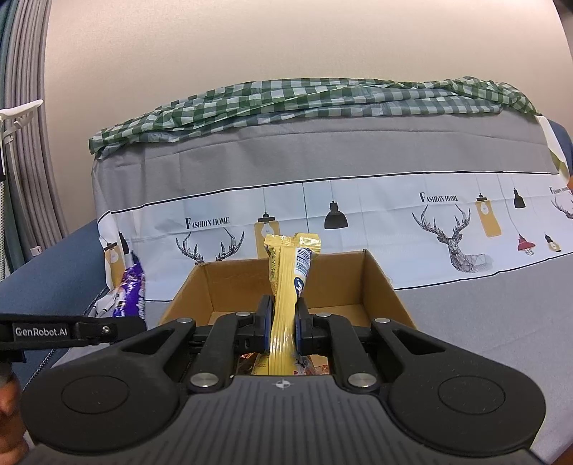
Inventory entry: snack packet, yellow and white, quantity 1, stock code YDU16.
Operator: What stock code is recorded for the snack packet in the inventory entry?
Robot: The recorded stock code is YDU16.
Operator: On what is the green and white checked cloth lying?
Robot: The green and white checked cloth is lying on the grey bedding at the far end of the bed.
Operator: Give me the depth of the box at x=380, y=286. (Unit: mm)
Robot: The depth of the box at x=380, y=286 is 347 mm.
Operator: Range to the yellow packet at x=287, y=293 in mm?
Robot: The camera depth at the yellow packet at x=287, y=293 is 130 mm.
Operator: Estimate the distance between the camera and the surface at x=213, y=87. (Unit: mm)
Robot: From where the picture was taken, the surface at x=213, y=87 is about 750 mm away.
Operator: Estimate depth: the green checked cloth at x=322, y=97. (Unit: mm)
Robot: From the viewpoint of this photo, the green checked cloth at x=322, y=97 is 623 mm away.
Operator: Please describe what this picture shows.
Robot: A black gripper holds a yellow and white packet in front of an open cardboard box on a bed with grey and deer-patterned bedding, while a purple item is visible at the left.
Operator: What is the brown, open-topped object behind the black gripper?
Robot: A cardboard box
